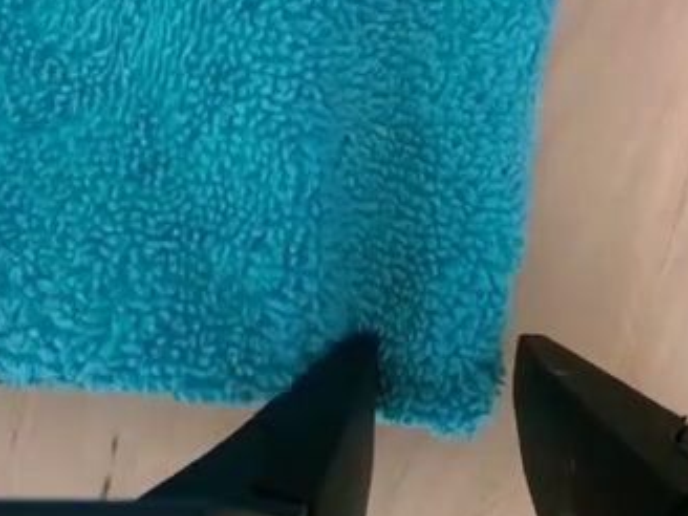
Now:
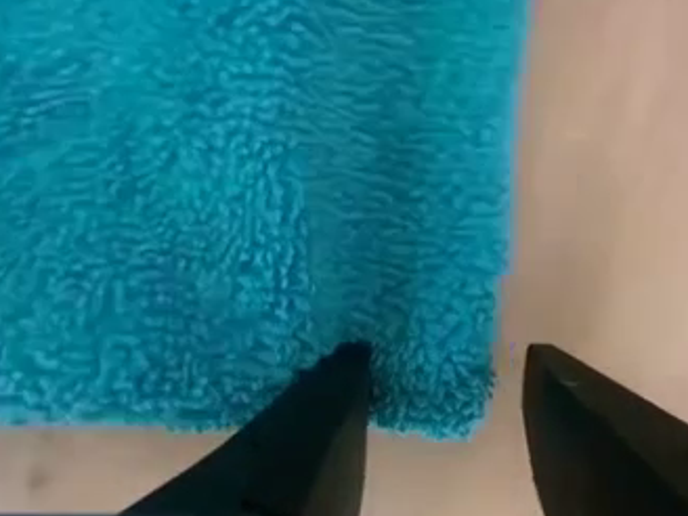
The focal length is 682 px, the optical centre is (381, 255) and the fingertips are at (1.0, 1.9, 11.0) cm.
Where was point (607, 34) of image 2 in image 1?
[660, 47]
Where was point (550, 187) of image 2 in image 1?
[596, 194]
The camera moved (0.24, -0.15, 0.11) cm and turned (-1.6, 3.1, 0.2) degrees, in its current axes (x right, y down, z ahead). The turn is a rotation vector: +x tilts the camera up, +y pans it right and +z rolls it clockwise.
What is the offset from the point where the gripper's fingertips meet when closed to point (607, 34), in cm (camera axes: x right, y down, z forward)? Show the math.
Match in image 1: (660, 47)
Lens distortion: small, but there's too little parallax to triangulate reliably
Estimated depth ≈ 11.1 cm
Right of the camera = (x − centre x) × depth / focal length = (607 − 381) × 11.1 / 682 = 3.7 cm
Down from the camera = (y − centre y) × depth / focal length = (34 − 255) × 11.1 / 682 = -3.6 cm
From the fingertips = (right, down, depth) − fingertips = (3.7, -3.6, 11.1) − (1.0, 1.9, 11.0) = (2.7, -5.5, 0.1) cm
Is that point where the fingertips would close? no
